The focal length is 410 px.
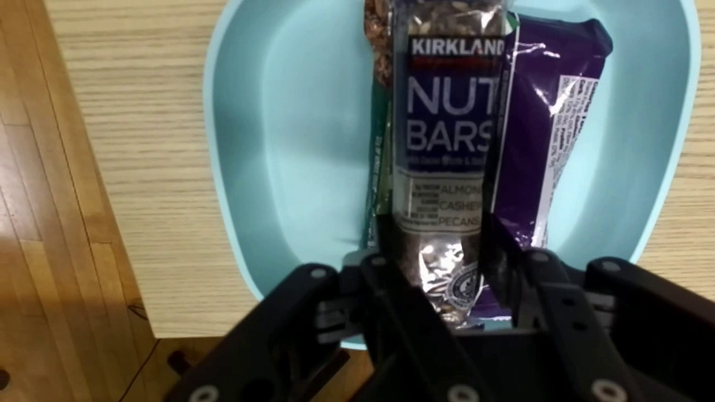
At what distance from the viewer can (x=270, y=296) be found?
0.110 metres

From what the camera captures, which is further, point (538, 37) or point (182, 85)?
point (182, 85)

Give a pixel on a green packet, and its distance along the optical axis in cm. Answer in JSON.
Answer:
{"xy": [379, 123], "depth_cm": 16.8}

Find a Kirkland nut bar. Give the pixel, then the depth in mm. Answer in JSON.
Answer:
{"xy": [447, 111], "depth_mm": 133}

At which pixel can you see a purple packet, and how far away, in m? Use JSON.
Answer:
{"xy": [535, 111], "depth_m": 0.154}

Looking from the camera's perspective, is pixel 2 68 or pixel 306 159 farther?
pixel 2 68

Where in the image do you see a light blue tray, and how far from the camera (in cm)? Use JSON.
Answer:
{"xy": [301, 111], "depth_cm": 17.9}

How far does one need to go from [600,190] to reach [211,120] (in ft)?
0.588

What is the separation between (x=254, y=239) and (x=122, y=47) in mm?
98

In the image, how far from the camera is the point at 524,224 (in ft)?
0.568

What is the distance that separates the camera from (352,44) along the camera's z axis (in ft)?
0.545

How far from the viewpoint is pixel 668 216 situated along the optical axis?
0.208m

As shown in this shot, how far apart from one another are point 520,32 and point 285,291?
0.122 meters

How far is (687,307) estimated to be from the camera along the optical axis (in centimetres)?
10.3

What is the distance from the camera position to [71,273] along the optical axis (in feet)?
3.764

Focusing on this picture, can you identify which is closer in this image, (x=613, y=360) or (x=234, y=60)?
(x=613, y=360)

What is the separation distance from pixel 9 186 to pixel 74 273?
27.8 cm

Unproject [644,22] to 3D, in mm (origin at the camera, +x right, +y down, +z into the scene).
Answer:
(108, -69, 157)

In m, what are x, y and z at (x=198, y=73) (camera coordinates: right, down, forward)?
(-0.068, -0.054, 0.173)

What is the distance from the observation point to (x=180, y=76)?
0.173 m

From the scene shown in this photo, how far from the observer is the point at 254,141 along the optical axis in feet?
0.596
